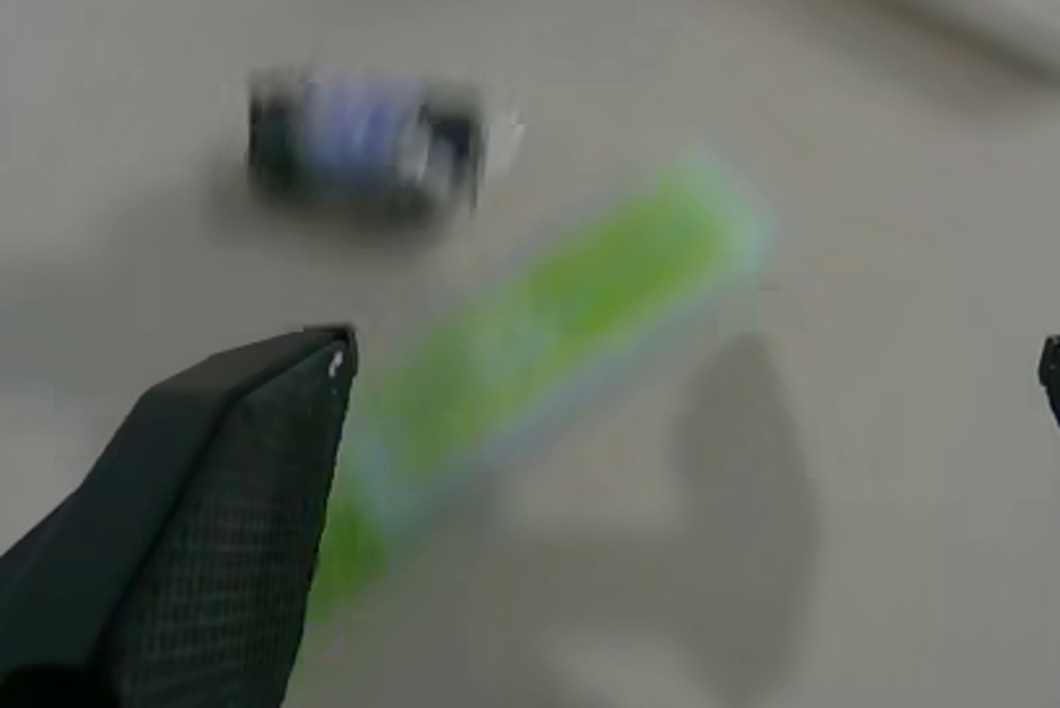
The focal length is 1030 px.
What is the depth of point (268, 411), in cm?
8.0
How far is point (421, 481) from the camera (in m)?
0.142
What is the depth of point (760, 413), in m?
0.151
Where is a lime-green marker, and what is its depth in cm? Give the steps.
Location: (535, 343)
Edges: (455, 310), (545, 424)
Size in the image = √((545 − 455)² + (424 − 310)²) = 145 px
Actual size ≈ 2.3 cm
Depth = focal length × actual size ÷ size in the image = 1030 × 2.3 ÷ 145 = 16.3 cm
